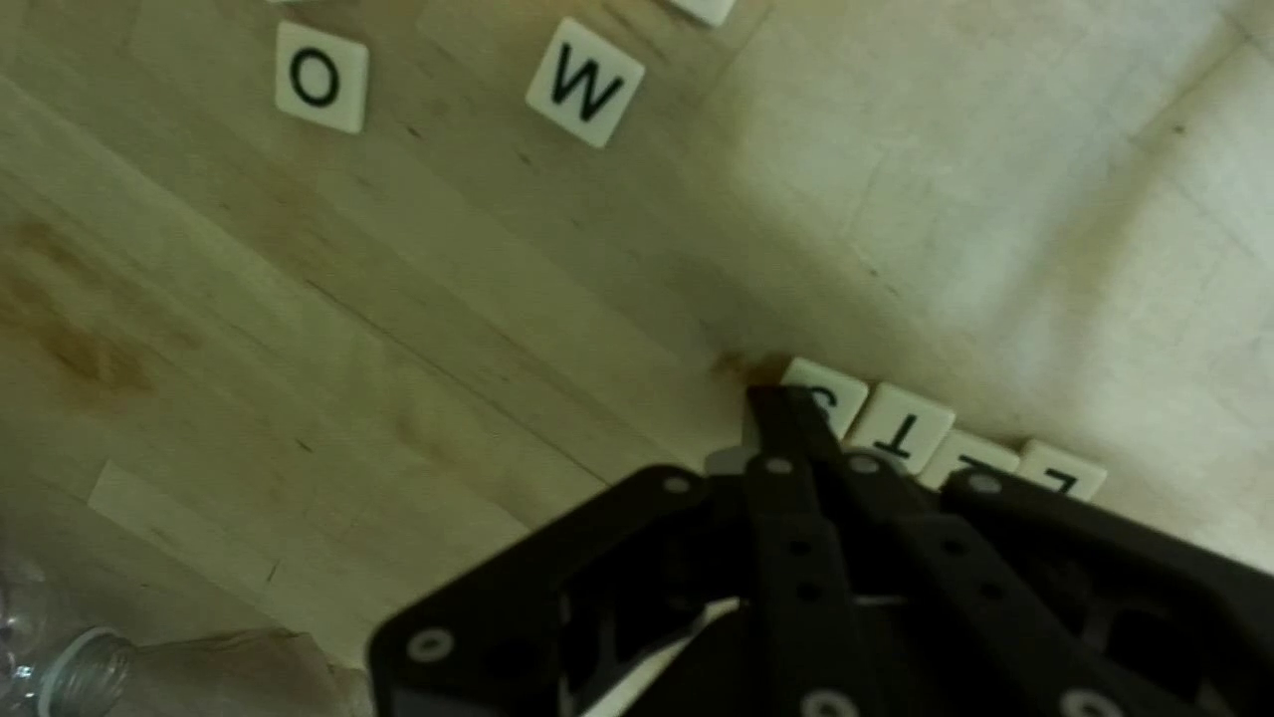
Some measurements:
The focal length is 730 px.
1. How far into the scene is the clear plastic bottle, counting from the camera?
around 22 centimetres
